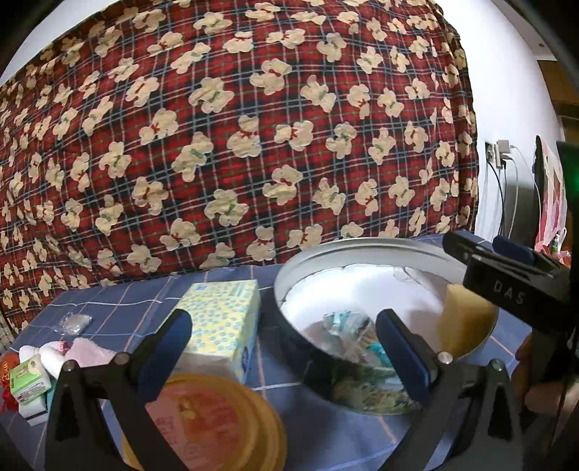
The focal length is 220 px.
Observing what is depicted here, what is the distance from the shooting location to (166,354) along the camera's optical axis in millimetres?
78

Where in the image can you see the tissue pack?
(221, 319)

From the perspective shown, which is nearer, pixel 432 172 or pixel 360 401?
pixel 360 401

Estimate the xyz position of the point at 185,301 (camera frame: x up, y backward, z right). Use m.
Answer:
(-0.063, -0.235, -0.113)

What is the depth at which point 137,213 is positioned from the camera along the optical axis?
1.128ft

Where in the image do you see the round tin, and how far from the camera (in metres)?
(362, 250), 0.355 metres

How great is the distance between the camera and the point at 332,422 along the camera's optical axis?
5.34 inches

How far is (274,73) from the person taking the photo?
303 mm

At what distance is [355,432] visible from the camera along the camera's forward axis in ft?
0.40

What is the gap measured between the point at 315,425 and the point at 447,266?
11.18 inches

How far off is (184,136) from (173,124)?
32mm

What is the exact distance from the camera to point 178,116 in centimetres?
29.9

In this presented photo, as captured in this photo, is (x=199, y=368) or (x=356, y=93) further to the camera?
(x=356, y=93)

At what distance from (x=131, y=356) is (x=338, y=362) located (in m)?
0.12

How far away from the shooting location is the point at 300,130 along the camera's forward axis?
0.36 metres

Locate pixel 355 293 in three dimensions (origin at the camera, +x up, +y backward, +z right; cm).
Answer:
(-6.6, -30.6, 10.5)

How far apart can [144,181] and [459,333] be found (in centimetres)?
49.3

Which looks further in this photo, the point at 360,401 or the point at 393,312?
the point at 360,401

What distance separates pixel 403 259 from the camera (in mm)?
334
